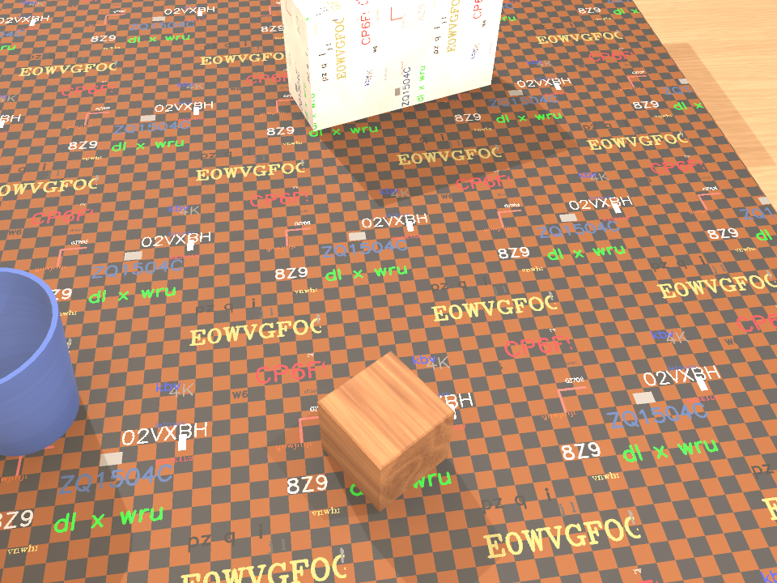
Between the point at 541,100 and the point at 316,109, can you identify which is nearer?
the point at 316,109

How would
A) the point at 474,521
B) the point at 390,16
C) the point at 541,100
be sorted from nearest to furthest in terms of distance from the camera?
the point at 474,521, the point at 390,16, the point at 541,100

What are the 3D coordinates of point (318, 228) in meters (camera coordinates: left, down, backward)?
(0.053, -0.047, -0.562)

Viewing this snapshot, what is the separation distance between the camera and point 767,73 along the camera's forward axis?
211.3 cm

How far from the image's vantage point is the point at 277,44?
0.723 meters

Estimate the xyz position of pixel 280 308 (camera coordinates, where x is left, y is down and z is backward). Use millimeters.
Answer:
(74, 12, -512)

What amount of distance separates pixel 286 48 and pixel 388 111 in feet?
0.333

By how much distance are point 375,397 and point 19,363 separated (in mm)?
231

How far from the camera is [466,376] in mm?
479

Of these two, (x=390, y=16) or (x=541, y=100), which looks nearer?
(x=390, y=16)

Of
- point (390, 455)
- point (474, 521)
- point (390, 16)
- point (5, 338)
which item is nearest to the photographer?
point (390, 455)

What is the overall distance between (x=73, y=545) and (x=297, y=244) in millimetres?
249

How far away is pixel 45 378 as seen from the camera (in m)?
0.399

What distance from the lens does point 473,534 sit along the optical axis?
0.412m

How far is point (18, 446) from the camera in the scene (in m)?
0.426

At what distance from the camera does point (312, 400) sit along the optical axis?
1.527ft

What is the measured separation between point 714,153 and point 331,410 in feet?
1.381

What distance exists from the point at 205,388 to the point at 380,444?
0.139 metres

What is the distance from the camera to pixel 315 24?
1.850 feet

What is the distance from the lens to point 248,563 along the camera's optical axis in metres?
0.399

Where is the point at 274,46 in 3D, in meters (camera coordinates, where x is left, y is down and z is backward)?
(0.110, -0.236, -0.721)

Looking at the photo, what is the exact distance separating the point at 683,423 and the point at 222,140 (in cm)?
41.8
